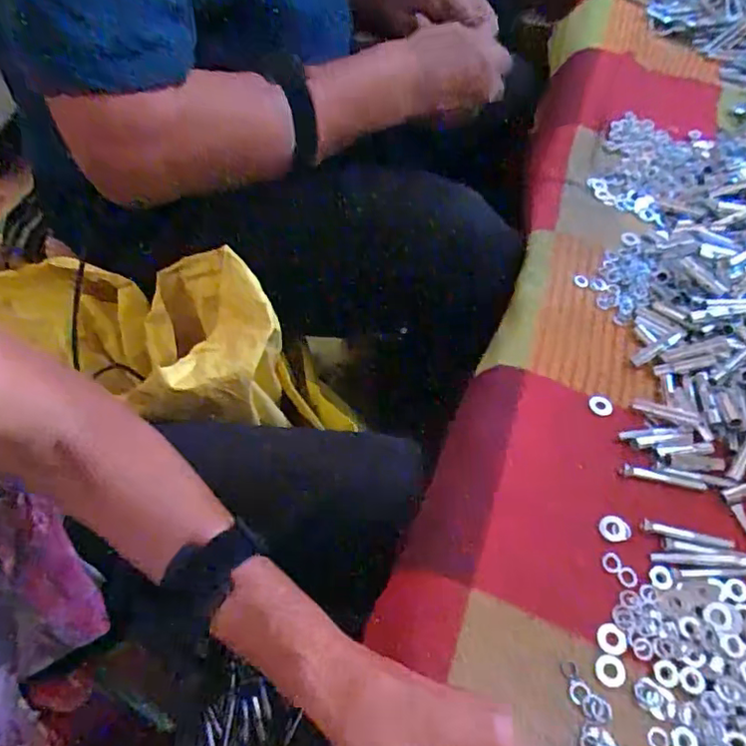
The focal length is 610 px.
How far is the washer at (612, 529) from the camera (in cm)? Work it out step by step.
Edge pixels: (597, 529), (631, 529)
Real span ≈ 2.2 cm
Apparent span = 631 - 597 = 34 px
Distance = focal length * real span / apparent span = 610 * 2.2 / 34 = 39.5 cm
